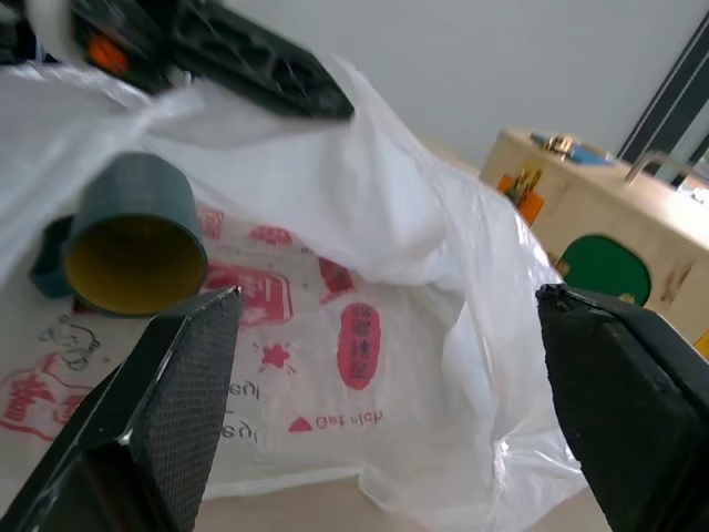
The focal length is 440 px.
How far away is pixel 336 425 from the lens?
0.674 feet

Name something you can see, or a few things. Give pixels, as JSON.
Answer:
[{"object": "dark mug", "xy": [126, 232]}]

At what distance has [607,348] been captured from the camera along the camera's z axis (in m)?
0.072

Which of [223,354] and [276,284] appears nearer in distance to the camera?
[223,354]

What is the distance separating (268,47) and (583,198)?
270mm

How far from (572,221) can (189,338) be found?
34.3cm

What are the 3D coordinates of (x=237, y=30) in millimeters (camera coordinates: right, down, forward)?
(-42, -88, 162)

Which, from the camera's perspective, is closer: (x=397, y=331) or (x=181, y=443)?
(x=181, y=443)

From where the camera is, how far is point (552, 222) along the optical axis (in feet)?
1.176

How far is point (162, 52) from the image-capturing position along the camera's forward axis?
159mm

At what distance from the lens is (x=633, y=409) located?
6.6cm

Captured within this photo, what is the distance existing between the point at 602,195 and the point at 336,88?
0.238 meters

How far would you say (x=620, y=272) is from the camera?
12.40 inches

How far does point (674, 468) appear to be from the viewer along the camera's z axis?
59 millimetres

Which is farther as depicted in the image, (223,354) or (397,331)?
(397,331)

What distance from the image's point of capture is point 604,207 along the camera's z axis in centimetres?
32.0

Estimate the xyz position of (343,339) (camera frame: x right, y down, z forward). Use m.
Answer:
(-0.003, 0.039, 0.232)

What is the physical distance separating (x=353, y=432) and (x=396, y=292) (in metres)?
0.076
